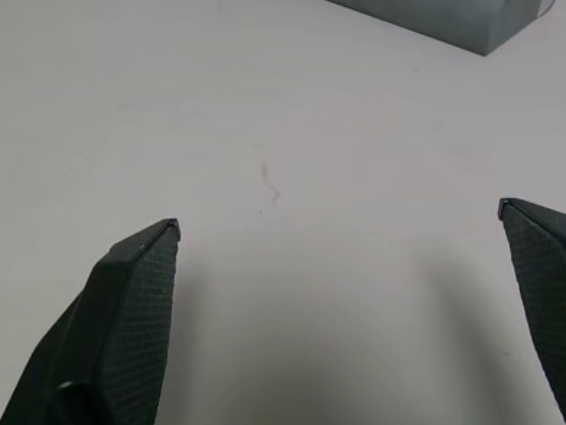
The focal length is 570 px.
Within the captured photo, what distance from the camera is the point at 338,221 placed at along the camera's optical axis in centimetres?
18.6

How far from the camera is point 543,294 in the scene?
107 millimetres

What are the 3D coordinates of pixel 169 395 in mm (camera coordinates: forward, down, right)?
(140, 44, -27)

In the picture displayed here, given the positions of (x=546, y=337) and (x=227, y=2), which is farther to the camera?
(x=227, y=2)

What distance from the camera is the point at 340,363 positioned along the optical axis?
0.486ft

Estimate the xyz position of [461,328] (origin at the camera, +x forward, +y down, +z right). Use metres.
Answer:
(0.157, 0.032, 0.050)

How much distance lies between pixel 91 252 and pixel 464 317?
0.363 feet

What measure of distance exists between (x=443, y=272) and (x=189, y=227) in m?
0.08

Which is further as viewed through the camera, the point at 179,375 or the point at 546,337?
the point at 179,375

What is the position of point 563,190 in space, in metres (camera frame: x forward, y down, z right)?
(0.202, -0.008, 0.102)

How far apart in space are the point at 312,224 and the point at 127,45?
0.14 metres

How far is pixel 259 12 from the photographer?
295mm

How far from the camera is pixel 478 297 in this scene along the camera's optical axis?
16.6 centimetres

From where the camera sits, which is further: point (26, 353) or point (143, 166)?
point (143, 166)

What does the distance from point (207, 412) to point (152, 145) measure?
0.11 meters

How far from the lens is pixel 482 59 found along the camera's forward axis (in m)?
0.27

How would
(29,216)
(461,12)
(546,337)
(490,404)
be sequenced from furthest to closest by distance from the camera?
(461,12)
(29,216)
(490,404)
(546,337)

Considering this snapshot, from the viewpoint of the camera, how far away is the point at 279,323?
156mm

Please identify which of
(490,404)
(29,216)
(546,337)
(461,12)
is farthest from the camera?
(461,12)

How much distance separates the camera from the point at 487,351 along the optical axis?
0.500 ft

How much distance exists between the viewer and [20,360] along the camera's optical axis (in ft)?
0.48

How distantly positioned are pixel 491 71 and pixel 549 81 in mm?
26

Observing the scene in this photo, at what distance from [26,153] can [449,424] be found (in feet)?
0.54
